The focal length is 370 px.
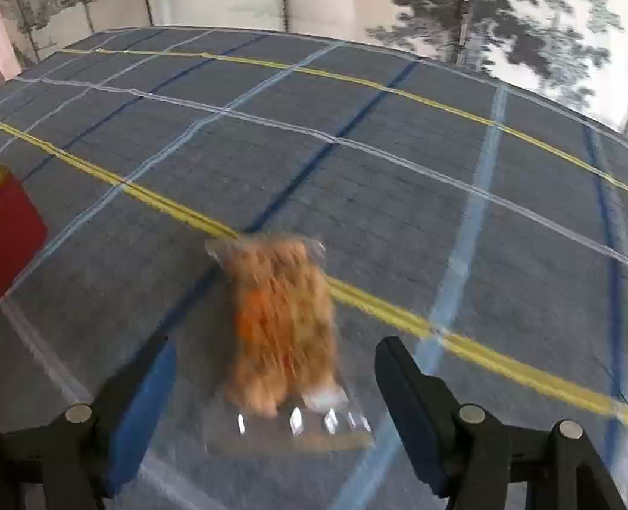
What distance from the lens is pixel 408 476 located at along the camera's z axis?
11.1 cm

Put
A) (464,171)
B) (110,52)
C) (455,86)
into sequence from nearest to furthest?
1. (464,171)
2. (455,86)
3. (110,52)

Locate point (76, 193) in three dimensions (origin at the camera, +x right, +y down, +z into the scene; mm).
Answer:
(-161, -41, 209)

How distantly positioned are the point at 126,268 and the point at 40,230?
7.4 centimetres

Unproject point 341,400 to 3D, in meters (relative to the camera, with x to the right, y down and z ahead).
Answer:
(0.010, 0.050, 0.119)

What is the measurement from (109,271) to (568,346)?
23.2 centimetres

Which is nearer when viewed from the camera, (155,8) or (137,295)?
(137,295)

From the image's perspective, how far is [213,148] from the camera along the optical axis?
23.8 cm

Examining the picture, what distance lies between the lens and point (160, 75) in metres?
0.339

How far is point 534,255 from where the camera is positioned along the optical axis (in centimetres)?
17.9

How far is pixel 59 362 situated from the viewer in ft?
0.431

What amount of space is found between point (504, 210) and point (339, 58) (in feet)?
0.857

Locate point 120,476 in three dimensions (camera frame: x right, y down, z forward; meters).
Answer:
(-0.040, 0.048, 0.060)

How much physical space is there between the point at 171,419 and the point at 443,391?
98mm

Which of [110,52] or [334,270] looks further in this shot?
[110,52]

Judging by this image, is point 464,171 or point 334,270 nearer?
point 334,270

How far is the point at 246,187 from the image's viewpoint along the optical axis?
21.0 cm

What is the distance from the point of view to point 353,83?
1.026 feet

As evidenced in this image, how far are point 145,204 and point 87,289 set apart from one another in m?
0.065

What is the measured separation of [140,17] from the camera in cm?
97.6

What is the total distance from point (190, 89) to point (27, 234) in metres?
0.211

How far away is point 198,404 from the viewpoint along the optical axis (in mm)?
127

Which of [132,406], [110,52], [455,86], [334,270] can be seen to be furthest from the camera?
[110,52]
